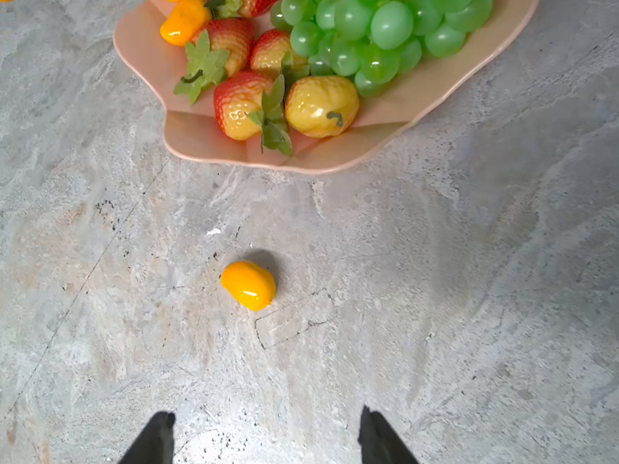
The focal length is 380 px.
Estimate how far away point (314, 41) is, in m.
0.220
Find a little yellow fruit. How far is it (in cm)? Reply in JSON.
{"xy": [246, 279], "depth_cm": 23.7}
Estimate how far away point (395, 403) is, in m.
0.214
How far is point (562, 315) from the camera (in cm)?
19.4
